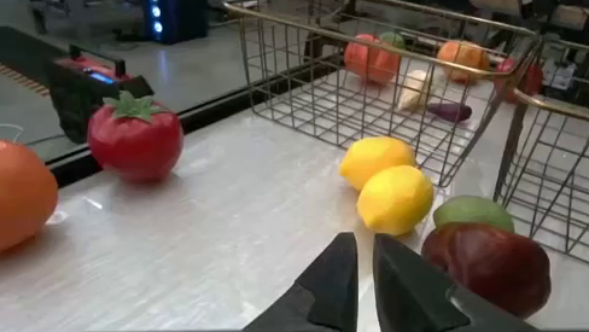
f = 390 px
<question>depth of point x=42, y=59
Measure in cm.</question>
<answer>The camera is 287.3 cm from point x=42, y=59.</answer>
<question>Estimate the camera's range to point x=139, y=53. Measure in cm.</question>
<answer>Its depth is about 321.1 cm.</answer>
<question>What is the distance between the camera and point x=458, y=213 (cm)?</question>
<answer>Point x=458, y=213 sits about 27.2 cm away.</answer>
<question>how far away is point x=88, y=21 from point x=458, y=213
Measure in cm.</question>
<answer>I'd say 362.4 cm.</answer>
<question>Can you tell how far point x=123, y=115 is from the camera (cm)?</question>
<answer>Roughly 30.9 cm from the viewpoint.</answer>
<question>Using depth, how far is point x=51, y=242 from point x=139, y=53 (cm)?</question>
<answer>It comes to 323.5 cm.</answer>
